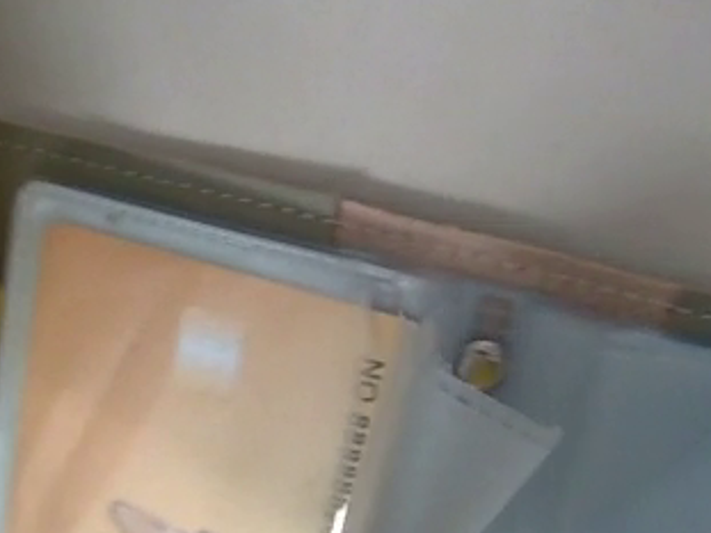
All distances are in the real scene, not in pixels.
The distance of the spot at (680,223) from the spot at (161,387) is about seven centimetres.
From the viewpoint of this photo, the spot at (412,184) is twelve centimetres away.
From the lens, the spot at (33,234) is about thirteen centimetres away.
